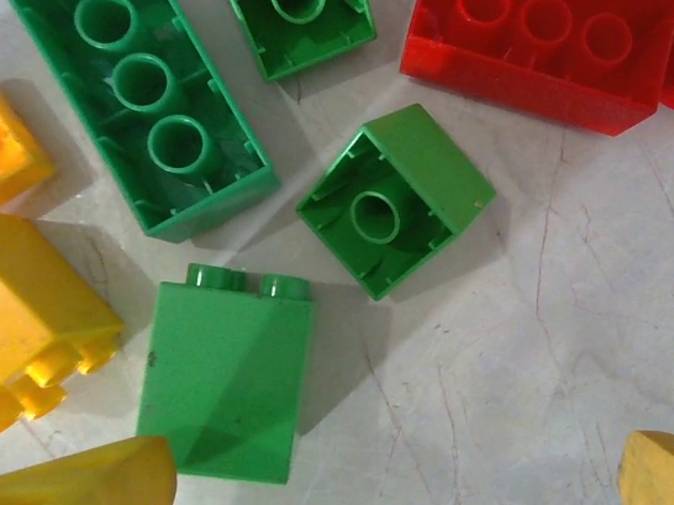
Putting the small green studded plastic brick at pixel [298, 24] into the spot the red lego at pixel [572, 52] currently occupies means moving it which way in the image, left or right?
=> Right
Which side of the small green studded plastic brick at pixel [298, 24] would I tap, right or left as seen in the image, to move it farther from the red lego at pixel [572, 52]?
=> Right
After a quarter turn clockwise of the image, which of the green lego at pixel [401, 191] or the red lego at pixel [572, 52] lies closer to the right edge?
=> The red lego
